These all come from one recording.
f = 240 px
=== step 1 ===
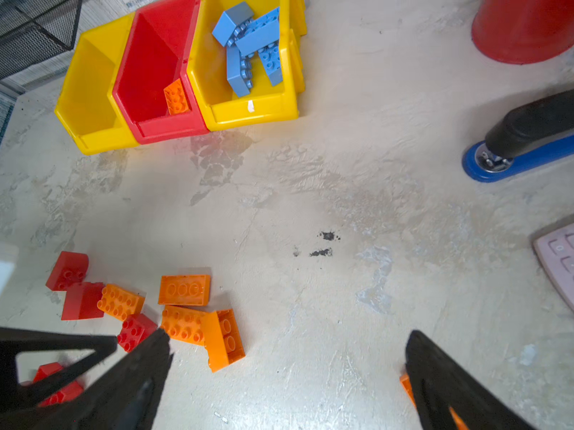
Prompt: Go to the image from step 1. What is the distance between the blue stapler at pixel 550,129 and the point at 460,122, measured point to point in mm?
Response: 83 millimetres

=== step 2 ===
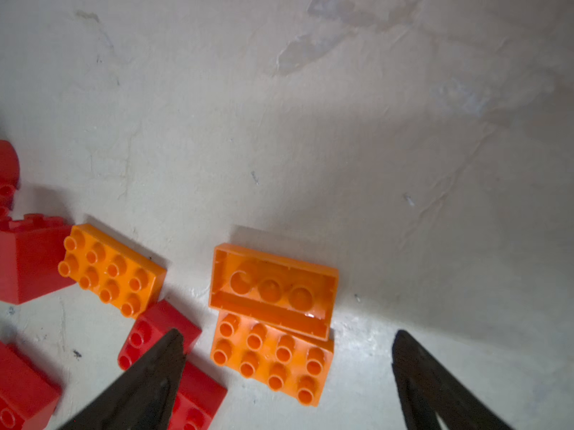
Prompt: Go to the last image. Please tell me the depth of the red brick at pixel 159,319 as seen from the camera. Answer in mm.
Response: 139 millimetres

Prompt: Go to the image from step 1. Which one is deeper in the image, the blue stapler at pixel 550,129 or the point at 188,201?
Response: the point at 188,201

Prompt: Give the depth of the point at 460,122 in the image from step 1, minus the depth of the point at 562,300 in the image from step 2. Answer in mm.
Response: 134 millimetres

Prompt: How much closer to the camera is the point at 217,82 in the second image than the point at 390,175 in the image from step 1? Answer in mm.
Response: 121 millimetres

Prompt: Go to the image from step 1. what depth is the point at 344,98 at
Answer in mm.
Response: 291 millimetres

